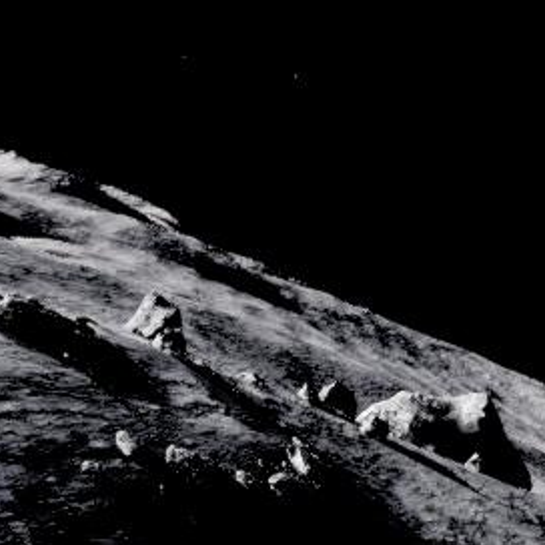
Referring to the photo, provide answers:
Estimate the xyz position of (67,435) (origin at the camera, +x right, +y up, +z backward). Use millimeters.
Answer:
(-5294, -4230, -15601)

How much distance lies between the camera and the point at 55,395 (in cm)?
1744

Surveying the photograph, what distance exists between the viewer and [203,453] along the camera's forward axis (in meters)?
18.8

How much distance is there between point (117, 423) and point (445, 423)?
44.7 m

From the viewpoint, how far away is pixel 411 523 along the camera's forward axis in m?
25.6

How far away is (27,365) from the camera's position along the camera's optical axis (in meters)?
18.6

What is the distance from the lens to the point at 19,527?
1095cm

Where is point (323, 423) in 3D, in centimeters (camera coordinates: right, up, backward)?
(286, -882, -3683)

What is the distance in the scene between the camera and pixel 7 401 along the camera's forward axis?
1573cm

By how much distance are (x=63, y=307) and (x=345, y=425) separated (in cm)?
3488

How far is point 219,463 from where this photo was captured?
18.7m

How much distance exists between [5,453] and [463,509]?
25.7 m

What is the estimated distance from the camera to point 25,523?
11.2m

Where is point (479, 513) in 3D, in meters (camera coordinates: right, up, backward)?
(10.38, -12.42, -33.13)

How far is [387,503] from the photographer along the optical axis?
26528 millimetres

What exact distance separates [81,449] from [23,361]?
15.9ft
